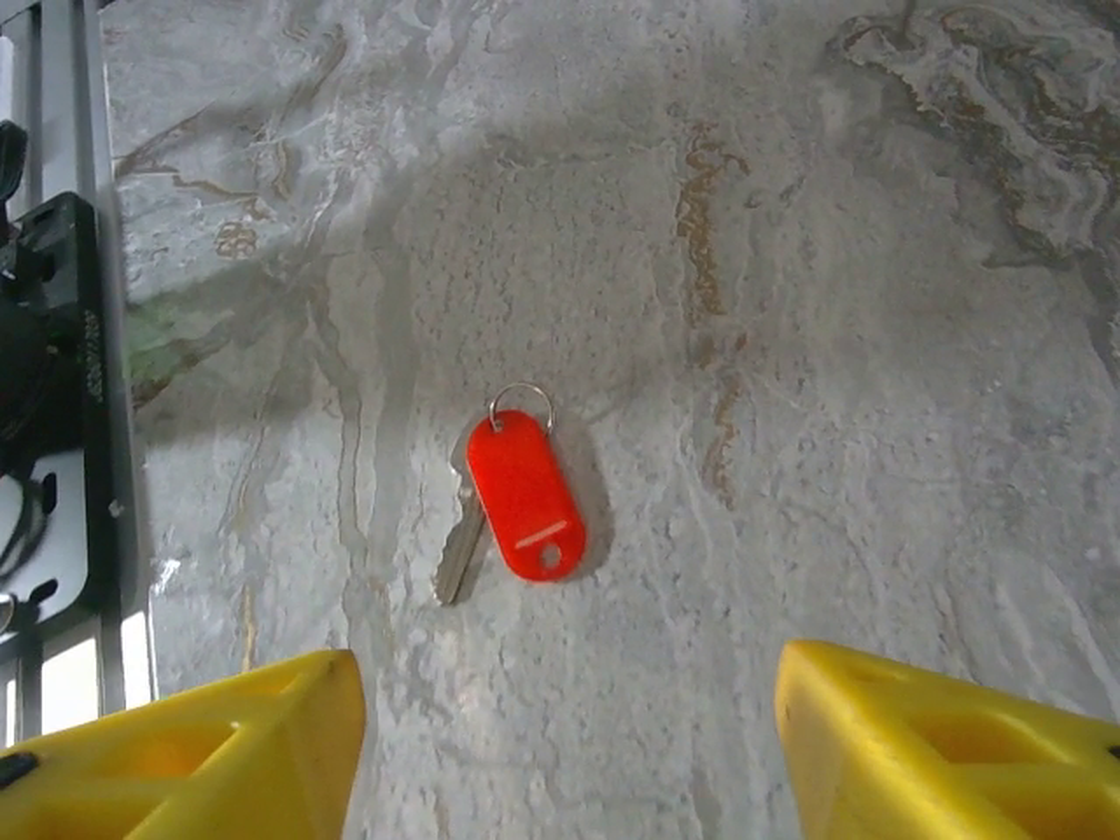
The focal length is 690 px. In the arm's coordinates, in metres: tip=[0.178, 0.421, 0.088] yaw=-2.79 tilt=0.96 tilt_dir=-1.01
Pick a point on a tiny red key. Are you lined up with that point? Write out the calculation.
Tiny red key: pixel (531, 508)
Where the gripper would land, going straight down: (658, 717)
Error right in the picture ≈ -0.029 m
Error up in the picture ≈ 0.050 m
Picture right, in the arm's axes = (cos(yaw), sin(yaw)) = (cos(-2.79), sin(-2.79)) = (-0.939, -0.344)
Picture up, in the arm's axes = (-sin(yaw), cos(yaw)) = (0.344, -0.939)
Move = error right * picture right + error up * picture up = -0.029 * (-0.939, -0.344) + 0.050 * (0.344, -0.939) = (0.044, -0.037) m
Goal = tip + move = (0.178, 0.421) + (0.044, -0.037) = (0.222, 0.384) m
Distance to move = sqrt(0.044^2 + (-0.037)^2) = 0.057 m
Lined up (within 0.02 m)? 0.057 >= 0.02, so no
